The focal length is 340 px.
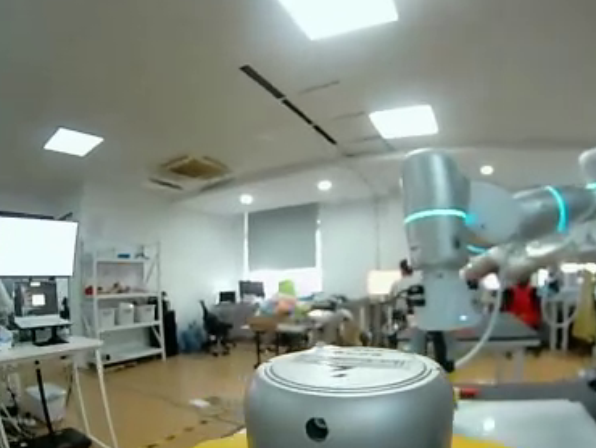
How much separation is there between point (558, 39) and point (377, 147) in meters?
2.52

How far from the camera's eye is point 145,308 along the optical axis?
15.042 ft

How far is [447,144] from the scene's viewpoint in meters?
3.72

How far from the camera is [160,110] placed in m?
2.94

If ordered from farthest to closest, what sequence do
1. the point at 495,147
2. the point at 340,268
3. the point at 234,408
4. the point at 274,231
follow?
the point at 274,231
the point at 340,268
the point at 495,147
the point at 234,408

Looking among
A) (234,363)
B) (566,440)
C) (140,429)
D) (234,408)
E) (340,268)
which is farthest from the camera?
(340,268)

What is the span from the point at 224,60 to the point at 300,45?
1.874ft

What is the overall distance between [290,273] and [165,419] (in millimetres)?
3643

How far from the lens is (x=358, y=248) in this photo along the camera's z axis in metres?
5.39

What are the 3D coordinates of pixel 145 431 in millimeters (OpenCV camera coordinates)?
(-1202, 1422, 2000)

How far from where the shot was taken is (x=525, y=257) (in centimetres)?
133.9

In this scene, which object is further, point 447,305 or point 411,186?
point 411,186

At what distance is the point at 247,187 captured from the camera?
16.703ft

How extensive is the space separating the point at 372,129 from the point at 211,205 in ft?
10.68

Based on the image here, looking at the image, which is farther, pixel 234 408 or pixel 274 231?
pixel 274 231

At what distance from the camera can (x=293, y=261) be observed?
5.72 metres

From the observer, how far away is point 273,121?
3381 millimetres

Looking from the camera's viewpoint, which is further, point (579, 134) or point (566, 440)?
point (579, 134)

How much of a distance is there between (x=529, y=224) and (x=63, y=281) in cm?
560.2

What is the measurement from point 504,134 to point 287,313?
3015mm

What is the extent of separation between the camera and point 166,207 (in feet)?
17.98

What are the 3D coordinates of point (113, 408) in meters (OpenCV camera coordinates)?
(-1.742, 1.506, 2.413)

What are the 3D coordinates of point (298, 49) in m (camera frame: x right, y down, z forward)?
(-0.044, -1.283, 2.266)
